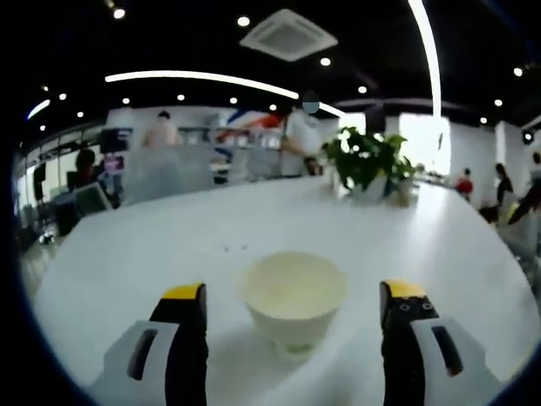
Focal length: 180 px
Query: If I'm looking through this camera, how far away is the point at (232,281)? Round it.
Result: It's 23 cm away.
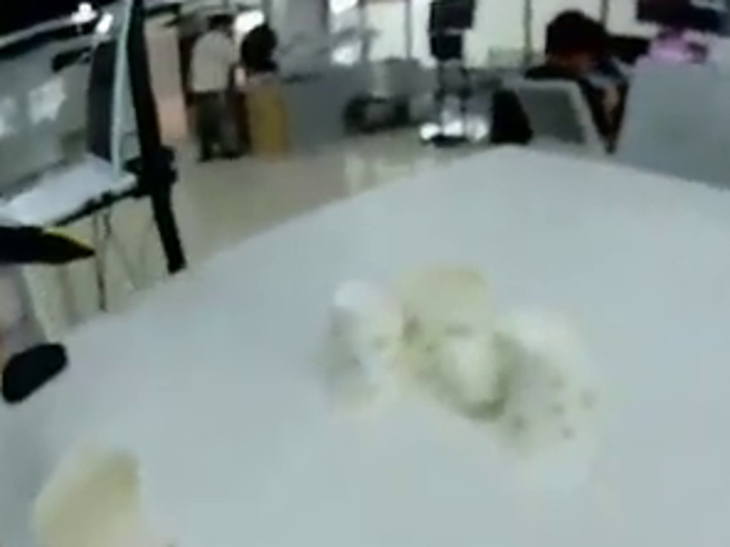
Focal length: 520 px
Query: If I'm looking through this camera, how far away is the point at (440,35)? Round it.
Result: It's 457 cm away.
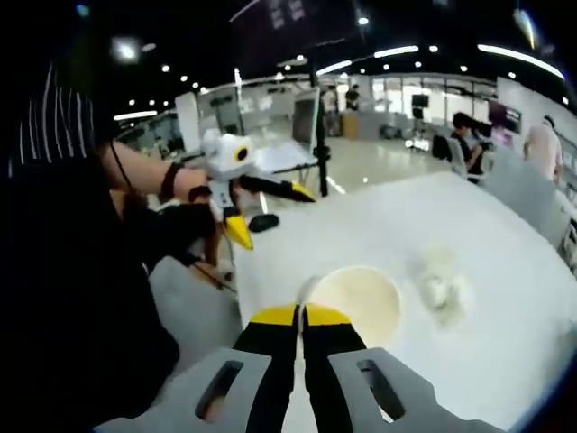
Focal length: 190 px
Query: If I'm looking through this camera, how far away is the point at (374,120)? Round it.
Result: It's 451 cm away.
